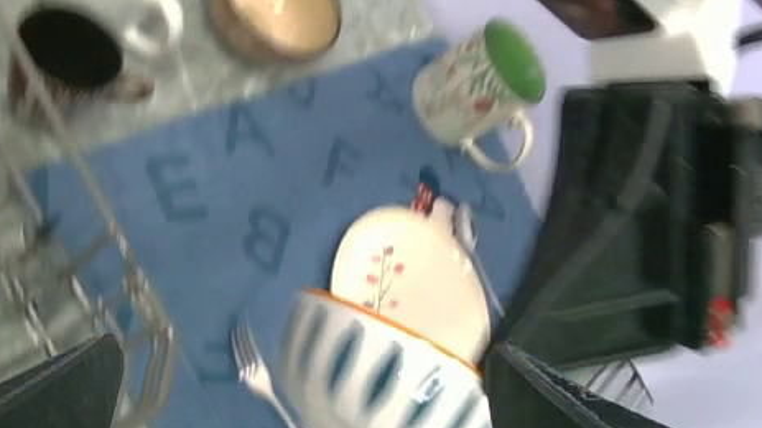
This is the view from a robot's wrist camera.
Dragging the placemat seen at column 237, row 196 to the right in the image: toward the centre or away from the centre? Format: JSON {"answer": "toward the centre"}
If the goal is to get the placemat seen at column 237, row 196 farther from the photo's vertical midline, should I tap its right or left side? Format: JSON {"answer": "right"}
